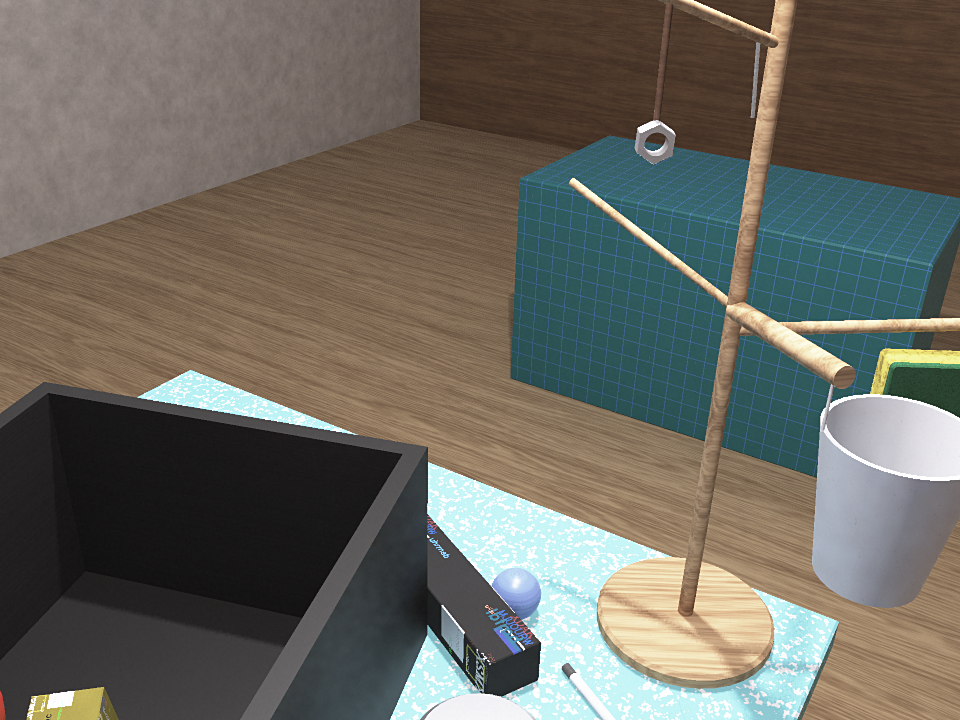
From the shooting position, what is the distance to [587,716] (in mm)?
670

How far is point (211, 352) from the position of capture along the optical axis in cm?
250.8

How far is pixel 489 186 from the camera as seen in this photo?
12.487 feet

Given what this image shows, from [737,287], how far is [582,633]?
29.9cm

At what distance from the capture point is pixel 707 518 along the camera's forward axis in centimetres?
69.8

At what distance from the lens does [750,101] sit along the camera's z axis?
3.809m

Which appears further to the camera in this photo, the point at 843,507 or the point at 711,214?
the point at 711,214

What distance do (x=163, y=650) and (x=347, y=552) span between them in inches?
9.54

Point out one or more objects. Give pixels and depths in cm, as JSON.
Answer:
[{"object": "cup", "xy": [880, 507], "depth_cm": 52.6}, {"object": "nut", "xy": [664, 150], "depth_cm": 51.6}]

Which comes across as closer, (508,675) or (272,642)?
(508,675)

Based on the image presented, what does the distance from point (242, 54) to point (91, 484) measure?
10.551 feet

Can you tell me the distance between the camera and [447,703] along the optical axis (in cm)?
53.6

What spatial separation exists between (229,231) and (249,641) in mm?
2737

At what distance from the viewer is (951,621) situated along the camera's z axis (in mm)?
1692

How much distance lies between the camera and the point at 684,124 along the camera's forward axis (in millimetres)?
3993

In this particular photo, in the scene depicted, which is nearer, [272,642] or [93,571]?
[272,642]

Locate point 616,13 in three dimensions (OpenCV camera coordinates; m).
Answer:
(0.562, -1.425, 3.969)

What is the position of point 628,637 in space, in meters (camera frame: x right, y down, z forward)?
(0.111, 0.207, 0.719)
